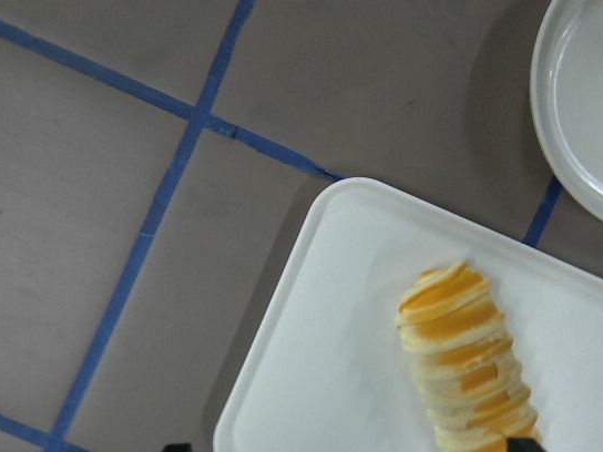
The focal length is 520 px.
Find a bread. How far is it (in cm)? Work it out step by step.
Position in the image: (467, 371)
Edges: (420, 395), (518, 362)
Size in the image = √((518 - 420)² + (395 - 362)²) = 103 px
Real size ≈ 6.4 cm
Depth = focal length · real size / size in the image = 520 · 6.4 / 103 = 32.3 cm
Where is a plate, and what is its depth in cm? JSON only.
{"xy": [324, 432], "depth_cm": 35.1}
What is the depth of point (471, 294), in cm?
31.7
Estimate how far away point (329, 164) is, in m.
0.341
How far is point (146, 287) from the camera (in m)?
0.340
